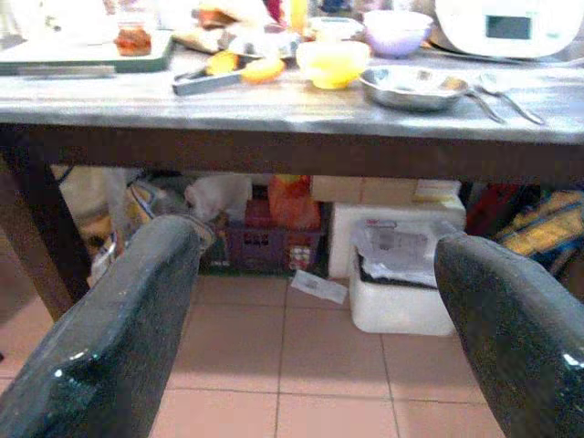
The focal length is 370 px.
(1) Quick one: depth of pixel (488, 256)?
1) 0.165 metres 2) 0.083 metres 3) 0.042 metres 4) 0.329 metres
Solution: 2) 0.083 metres
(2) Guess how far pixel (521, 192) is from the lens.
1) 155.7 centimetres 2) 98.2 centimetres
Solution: 2) 98.2 centimetres
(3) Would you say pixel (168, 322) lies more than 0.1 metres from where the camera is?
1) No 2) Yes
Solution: 1) No
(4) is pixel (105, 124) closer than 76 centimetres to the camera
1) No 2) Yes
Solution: 2) Yes
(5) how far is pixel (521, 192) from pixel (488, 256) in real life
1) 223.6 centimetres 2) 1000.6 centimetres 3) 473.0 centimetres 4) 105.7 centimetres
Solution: 4) 105.7 centimetres
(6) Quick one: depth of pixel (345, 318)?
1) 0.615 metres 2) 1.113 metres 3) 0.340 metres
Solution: 2) 1.113 metres
